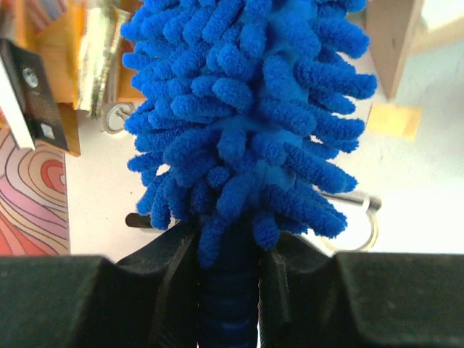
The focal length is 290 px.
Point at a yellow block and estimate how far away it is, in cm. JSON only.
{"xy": [390, 119], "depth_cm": 48.3}
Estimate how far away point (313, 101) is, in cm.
10.5
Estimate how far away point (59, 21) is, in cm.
59.4
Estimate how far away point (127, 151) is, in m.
0.671
